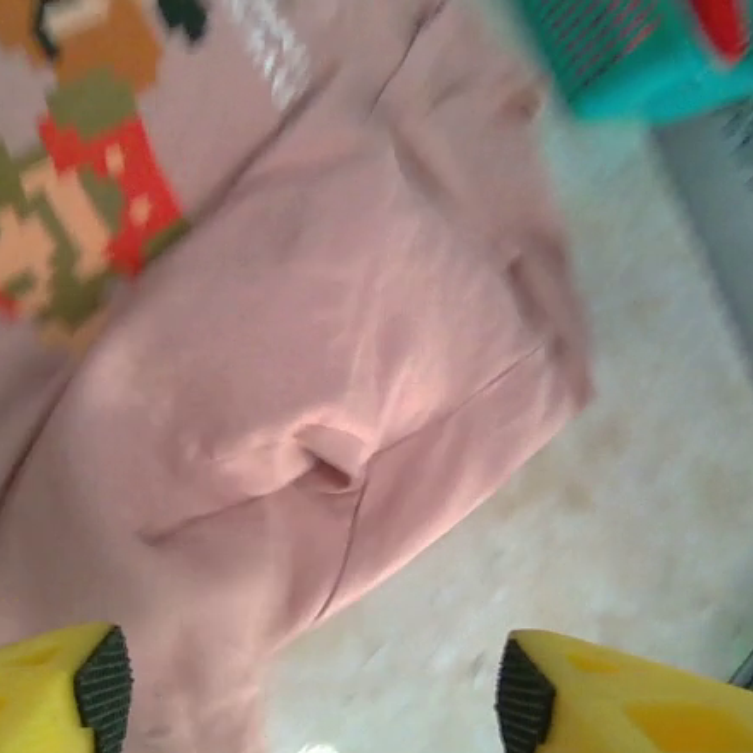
Query: Tell me the sideways distance I'd have to cover to line up with the pink cloth at (350, 350). A rough figure will do. Reply in plain English.
Result: For the pink cloth at (350, 350): 15mm right.
Query: Ignoring left-right and up-down, how far ahead of the fingers along the approach axis is the pink cloth at (350, 350)? A rough figure will do. Reply in plain English.
Result: 190mm or so.
